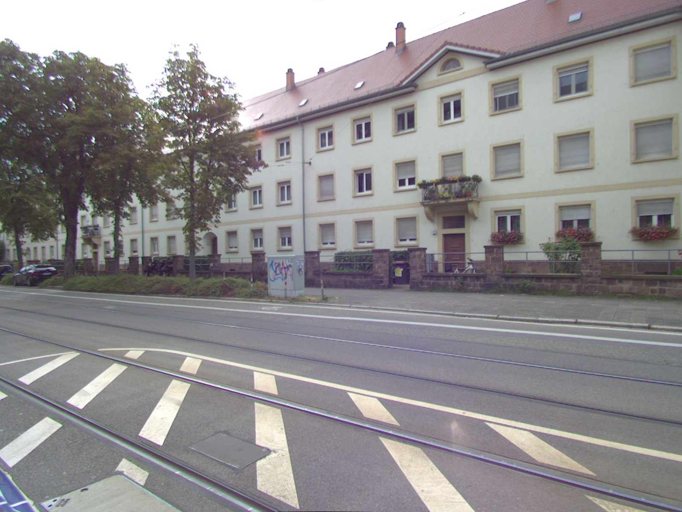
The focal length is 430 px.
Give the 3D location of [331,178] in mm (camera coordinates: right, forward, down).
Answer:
(-625, 26461, -4702)

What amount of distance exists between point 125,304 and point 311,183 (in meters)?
15.0

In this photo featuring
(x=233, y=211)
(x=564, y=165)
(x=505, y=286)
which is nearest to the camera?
(x=505, y=286)

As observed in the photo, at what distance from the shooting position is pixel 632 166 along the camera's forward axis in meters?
17.6

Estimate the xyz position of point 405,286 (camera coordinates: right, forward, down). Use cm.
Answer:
(278, 1856, 127)

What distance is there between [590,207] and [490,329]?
13352mm

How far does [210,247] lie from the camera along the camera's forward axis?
112 ft

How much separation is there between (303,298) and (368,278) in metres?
4.01

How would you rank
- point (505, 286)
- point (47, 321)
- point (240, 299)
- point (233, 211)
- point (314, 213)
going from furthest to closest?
point (233, 211) > point (314, 213) > point (240, 299) > point (505, 286) > point (47, 321)

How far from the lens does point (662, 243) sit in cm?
1712

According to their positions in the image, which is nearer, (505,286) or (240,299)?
(505,286)

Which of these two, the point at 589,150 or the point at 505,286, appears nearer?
the point at 505,286

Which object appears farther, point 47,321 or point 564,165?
point 564,165

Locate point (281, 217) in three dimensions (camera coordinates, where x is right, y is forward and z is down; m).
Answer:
(-4.02, 28.70, -2.51)

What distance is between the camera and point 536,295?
1370 centimetres

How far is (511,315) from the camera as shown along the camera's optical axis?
10.6 meters

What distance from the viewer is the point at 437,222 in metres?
22.3

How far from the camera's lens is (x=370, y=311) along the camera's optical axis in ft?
38.3

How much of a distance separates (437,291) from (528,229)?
6854mm

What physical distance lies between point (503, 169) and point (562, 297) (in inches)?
364

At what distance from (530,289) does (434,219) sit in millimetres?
8864

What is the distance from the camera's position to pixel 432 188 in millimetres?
22219

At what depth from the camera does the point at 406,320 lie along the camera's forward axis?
9.67 metres
